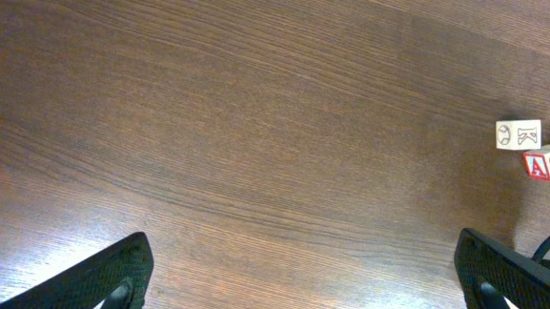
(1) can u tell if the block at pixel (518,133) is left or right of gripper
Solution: Right
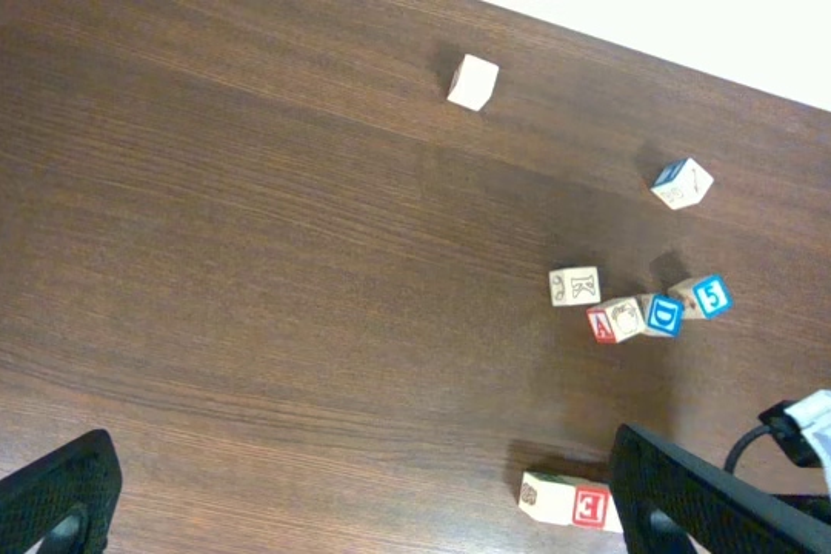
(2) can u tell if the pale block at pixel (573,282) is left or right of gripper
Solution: Right
